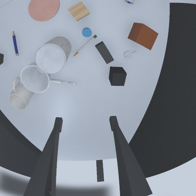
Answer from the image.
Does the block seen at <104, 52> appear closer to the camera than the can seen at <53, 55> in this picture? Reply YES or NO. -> NO
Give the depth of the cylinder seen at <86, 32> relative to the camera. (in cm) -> 22.5 cm
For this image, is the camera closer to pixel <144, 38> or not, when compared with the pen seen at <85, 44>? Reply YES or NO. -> YES
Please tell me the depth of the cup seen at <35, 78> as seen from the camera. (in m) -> 0.287 m
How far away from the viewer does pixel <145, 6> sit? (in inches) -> 8.0 in
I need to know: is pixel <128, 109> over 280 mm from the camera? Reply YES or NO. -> YES
